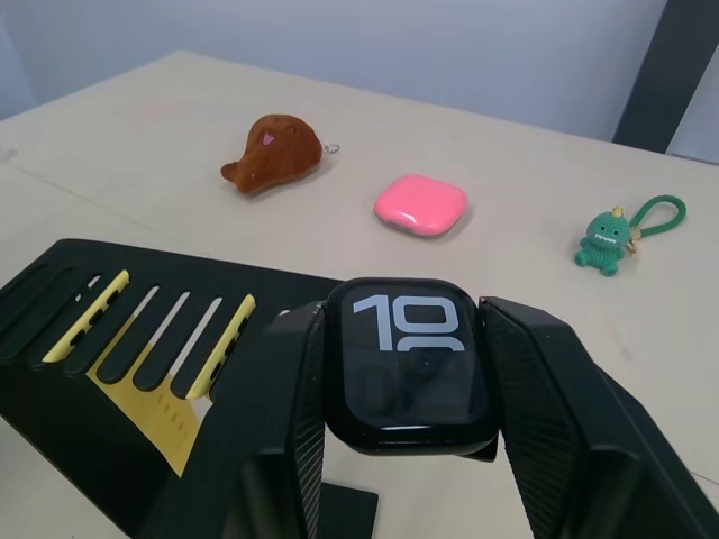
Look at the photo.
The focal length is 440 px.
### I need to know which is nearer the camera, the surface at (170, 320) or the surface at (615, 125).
surface at (170, 320)

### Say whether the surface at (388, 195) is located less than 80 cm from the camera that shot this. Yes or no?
Yes.

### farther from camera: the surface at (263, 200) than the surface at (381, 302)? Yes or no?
Yes.

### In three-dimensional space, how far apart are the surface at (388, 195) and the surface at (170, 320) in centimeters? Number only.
32.4

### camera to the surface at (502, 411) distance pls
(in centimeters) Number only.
8.7

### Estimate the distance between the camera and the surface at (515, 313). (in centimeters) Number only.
8.5

